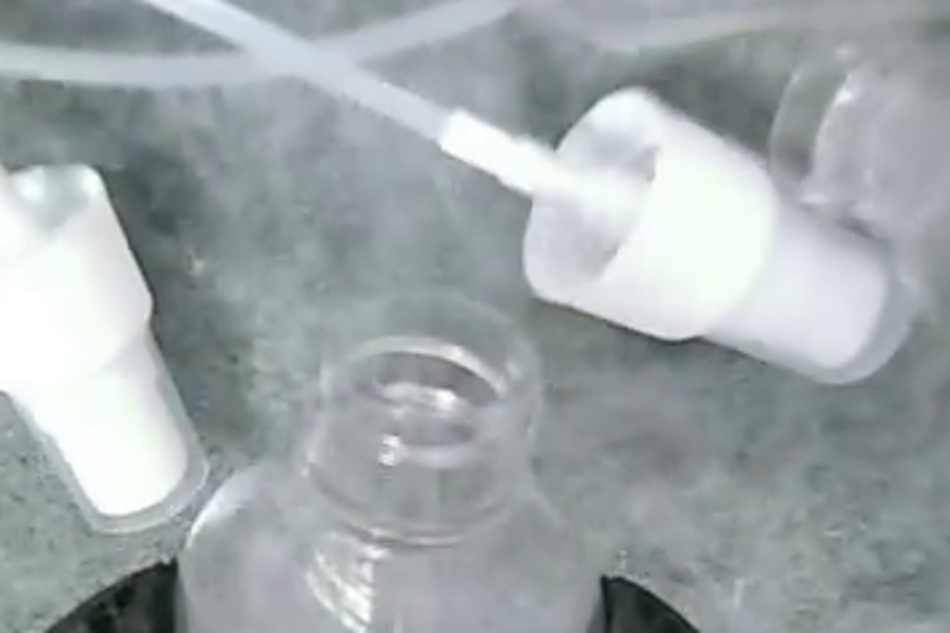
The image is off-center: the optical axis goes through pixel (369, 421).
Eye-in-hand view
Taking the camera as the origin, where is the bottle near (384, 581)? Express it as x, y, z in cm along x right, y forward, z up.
[0.2, 11.6, -1.5]
